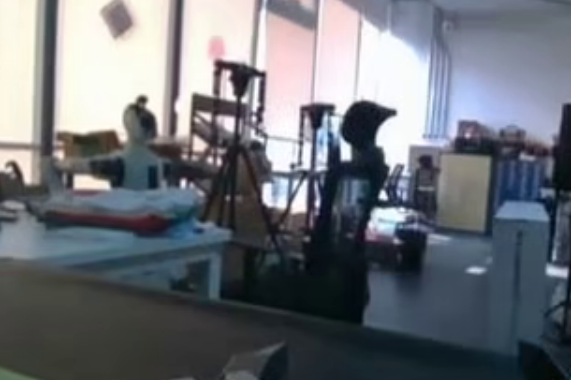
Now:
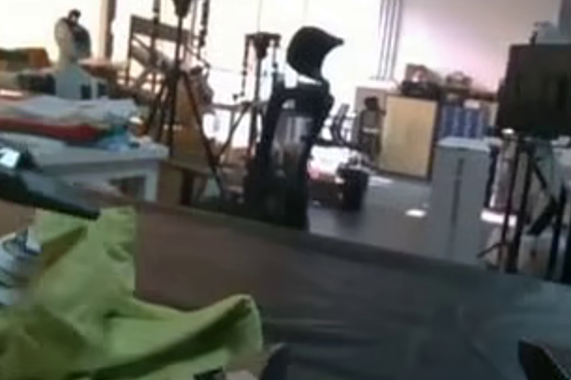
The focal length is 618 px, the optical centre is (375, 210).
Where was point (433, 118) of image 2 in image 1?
[488, 173]
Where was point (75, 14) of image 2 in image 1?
[142, 99]
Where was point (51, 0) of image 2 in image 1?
[120, 85]
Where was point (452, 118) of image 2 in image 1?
[508, 172]
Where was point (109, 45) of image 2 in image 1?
[173, 124]
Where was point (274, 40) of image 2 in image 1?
[328, 110]
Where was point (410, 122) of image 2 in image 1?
[466, 179]
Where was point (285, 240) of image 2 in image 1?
[347, 339]
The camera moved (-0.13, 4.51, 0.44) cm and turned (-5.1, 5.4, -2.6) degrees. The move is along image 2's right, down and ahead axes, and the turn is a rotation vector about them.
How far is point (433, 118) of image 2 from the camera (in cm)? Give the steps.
Same point in image 1: (488, 173)
Lens distortion: small
With the camera's turn undone = (488, 173) rotated by (5.1, -5.4, 2.6) degrees = (432, 122)
Disparity in y = 122 - 118 = 4 px, too small to triangulate
Depth by eye ~ 731.9 cm
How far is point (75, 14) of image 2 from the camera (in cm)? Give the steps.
Same point in image 1: (142, 99)
Lens distortion: small
With the camera's turn undone = (142, 99) rotated by (5.1, -5.4, 2.6) degrees = (74, 23)
Disparity in y = 23 - 14 = 9 px, too small to triangulate
Depth by eye ~ 302.6 cm
